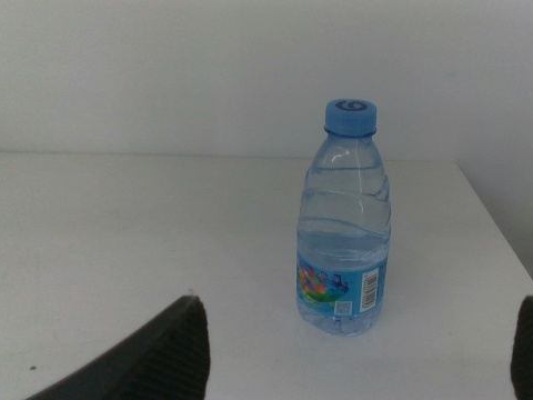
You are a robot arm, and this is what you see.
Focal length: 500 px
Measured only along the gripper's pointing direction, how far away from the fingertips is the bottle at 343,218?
201 mm

